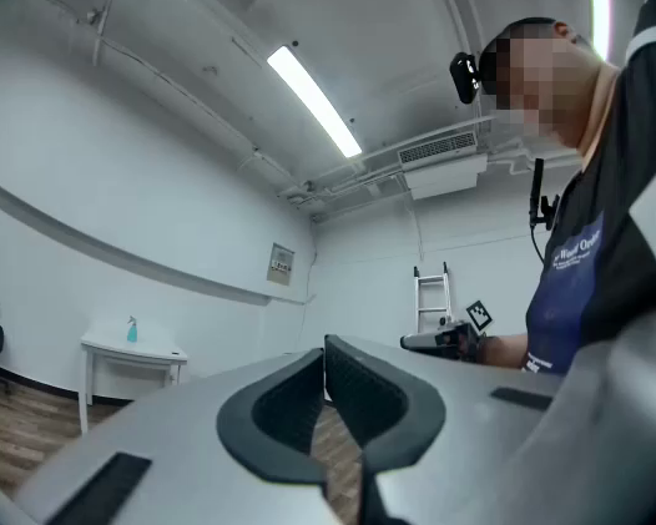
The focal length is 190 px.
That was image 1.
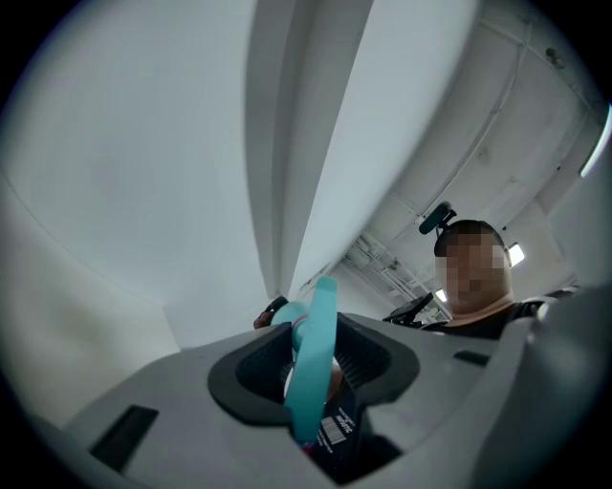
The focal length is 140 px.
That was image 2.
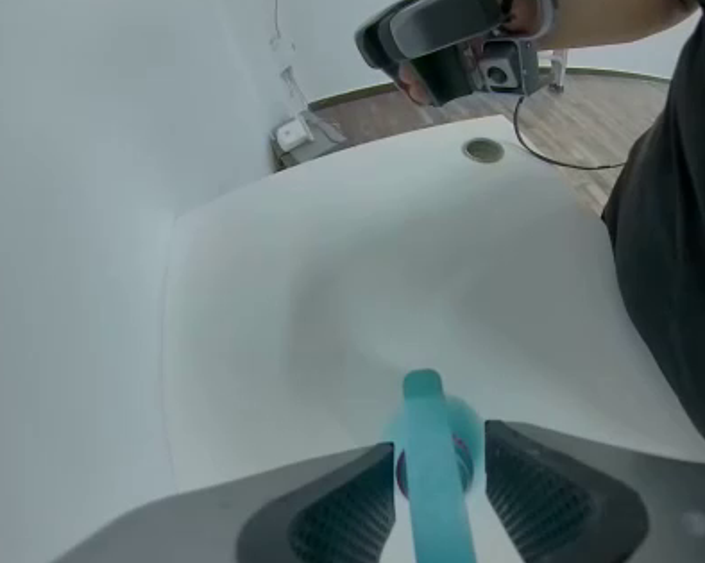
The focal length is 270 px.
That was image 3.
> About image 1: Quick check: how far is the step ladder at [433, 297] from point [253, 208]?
Roughly 255 centimetres.
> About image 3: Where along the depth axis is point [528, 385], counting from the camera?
Roughly 21 centimetres.
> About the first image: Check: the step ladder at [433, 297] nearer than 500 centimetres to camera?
Yes.
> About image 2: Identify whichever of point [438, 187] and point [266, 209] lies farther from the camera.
Point [438, 187].
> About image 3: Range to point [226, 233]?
Roughly 41 centimetres.
